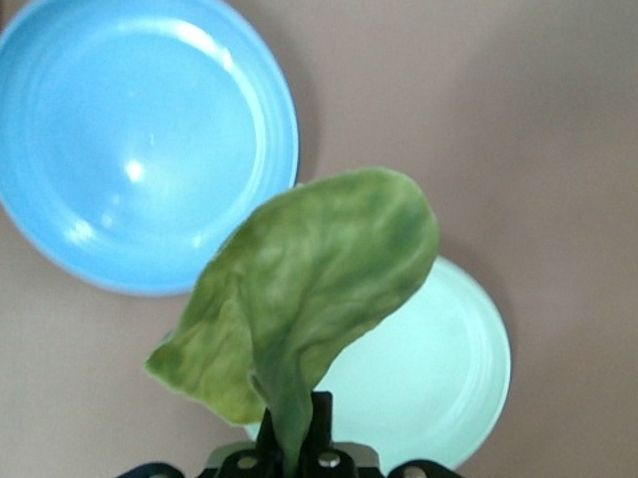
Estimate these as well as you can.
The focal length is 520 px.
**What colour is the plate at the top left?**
Bright blue

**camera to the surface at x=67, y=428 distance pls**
In camera coordinates, the surface at x=67, y=428 has a depth of 41.9 centimetres.

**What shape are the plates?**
Round

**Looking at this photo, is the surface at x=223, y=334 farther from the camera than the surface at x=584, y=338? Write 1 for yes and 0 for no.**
0

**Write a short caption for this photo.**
Gripper holding a leaf above two plates

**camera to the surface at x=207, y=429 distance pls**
Relative to the camera, the surface at x=207, y=429 sits at a depth of 41.5 centimetres.

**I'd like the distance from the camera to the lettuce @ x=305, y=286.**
In camera coordinates, the lettuce @ x=305, y=286 has a depth of 14.4 centimetres.

